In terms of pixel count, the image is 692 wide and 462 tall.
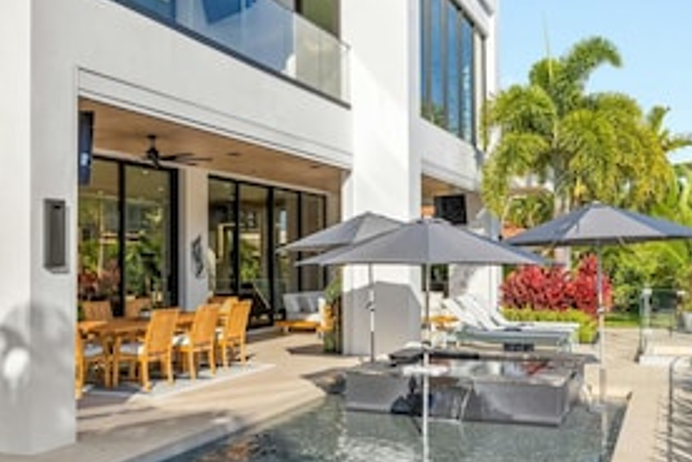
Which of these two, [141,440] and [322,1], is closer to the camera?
[141,440]

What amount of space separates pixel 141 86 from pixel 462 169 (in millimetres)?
11754

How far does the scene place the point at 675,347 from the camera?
56.1 feet

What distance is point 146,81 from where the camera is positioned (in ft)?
32.5

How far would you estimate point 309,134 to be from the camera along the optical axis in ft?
46.2

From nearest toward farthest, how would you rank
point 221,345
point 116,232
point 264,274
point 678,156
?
1. point 221,345
2. point 116,232
3. point 264,274
4. point 678,156

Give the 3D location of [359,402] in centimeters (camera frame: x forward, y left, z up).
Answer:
(1110, -15, -196)

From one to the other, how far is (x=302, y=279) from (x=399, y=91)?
282 inches

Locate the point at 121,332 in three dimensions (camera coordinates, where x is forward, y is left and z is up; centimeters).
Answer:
(1160, 277, -123)

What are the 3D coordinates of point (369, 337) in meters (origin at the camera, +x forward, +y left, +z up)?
(15.46, -0.38, -1.70)

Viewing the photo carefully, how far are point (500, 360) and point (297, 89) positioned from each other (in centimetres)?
483

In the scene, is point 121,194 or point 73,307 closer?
point 73,307

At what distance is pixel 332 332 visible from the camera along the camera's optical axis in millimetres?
15797

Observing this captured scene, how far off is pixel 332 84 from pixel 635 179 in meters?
9.36

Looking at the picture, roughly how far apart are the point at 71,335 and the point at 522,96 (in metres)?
14.8

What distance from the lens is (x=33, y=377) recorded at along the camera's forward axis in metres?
8.08

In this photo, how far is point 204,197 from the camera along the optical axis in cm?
1779

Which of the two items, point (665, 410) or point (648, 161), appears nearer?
point (665, 410)

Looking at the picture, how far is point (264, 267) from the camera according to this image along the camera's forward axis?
20379 mm

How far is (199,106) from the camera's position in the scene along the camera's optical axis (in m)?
11.0

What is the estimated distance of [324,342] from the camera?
52.2 ft

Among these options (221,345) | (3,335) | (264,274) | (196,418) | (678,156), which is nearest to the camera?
(3,335)

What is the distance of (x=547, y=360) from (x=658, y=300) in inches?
427
